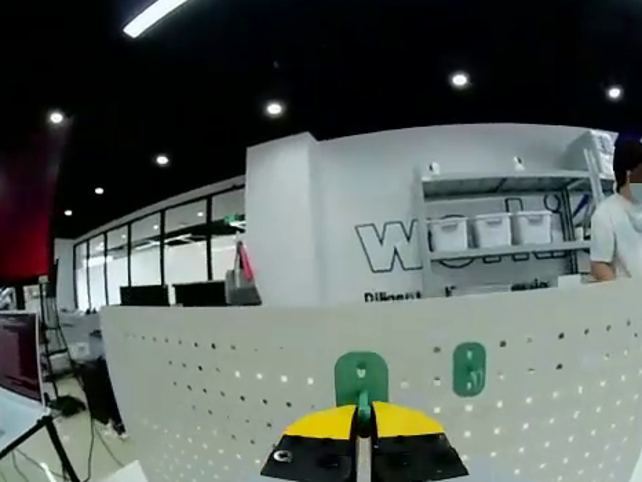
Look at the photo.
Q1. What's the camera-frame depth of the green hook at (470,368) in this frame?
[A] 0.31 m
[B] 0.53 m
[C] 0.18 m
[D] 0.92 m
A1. C

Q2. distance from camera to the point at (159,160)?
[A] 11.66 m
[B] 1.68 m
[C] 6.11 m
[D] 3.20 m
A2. D

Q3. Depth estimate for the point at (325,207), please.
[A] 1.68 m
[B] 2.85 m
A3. B

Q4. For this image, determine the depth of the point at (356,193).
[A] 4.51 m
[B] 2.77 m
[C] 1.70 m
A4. B

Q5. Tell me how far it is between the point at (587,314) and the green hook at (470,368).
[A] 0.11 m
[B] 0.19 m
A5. A

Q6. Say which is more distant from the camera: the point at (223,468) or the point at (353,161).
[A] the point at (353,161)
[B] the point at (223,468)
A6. A

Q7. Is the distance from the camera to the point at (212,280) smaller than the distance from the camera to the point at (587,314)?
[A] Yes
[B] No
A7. B

